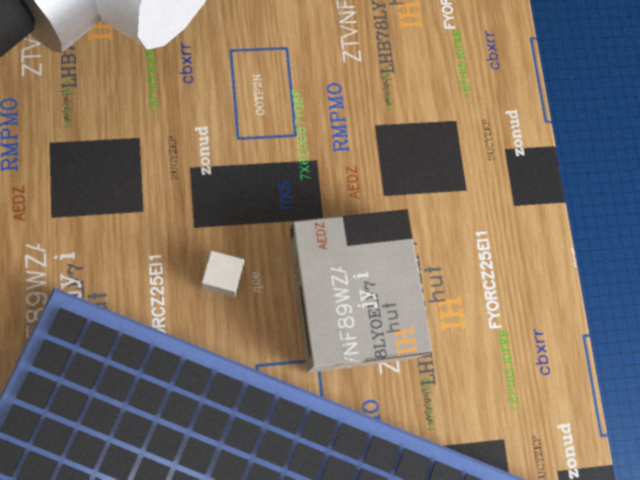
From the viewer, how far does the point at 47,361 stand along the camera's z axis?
45.7 centimetres

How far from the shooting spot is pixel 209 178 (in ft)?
1.68

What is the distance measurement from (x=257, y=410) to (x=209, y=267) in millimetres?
85

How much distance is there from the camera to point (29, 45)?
1.703 feet

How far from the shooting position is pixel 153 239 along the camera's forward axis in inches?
19.58

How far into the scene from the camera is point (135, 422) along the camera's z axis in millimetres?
454

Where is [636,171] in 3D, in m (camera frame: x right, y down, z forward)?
(0.602, -0.130, 1.577)

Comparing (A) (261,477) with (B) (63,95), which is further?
(B) (63,95)

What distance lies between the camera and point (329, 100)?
532 mm

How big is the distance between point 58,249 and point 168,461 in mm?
140

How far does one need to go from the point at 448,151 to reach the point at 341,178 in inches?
2.85

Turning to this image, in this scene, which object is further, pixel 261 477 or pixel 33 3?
pixel 261 477

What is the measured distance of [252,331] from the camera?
49.0cm

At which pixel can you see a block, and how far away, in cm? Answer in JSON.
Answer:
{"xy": [222, 274], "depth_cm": 47.7}

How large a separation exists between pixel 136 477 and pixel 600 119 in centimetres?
136.3

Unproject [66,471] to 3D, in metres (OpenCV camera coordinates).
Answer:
(-0.136, 0.124, 0.444)

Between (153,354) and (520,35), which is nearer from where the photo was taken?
(153,354)

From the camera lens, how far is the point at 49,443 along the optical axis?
0.45m
